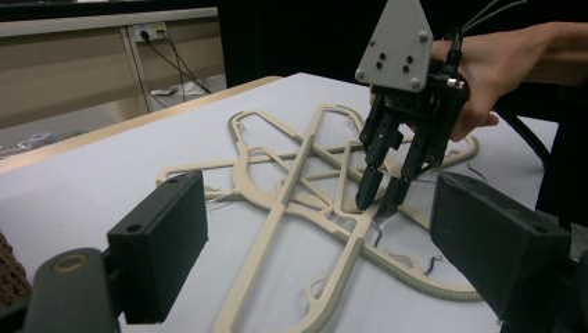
Which is farther out, point column 382, row 206 or point column 89, row 139? Use a full sentence.
Comparing point column 89, row 139 and point column 382, row 206, the more distant object is point column 89, row 139.
Which is farther out, point column 474, row 274 or point column 33, row 115? Use a full sentence.
Comparing point column 33, row 115 and point column 474, row 274, the more distant object is point column 33, row 115.
Which is farther out, point column 340, row 70 or point column 158, row 54? Use a full sentence.
Comparing point column 158, row 54 and point column 340, row 70, the more distant object is point column 158, row 54.
How far does point column 47, row 136 lie from the point of view of this shot? Use a full sentence.
The camera is separated from point column 47, row 136 by 69.9 inches.
Measure the straight-line distance from point column 474, row 274 to point column 158, row 54. Use a full sentence.
The distance of point column 474, row 274 from point column 158, row 54 is about 69.5 inches.
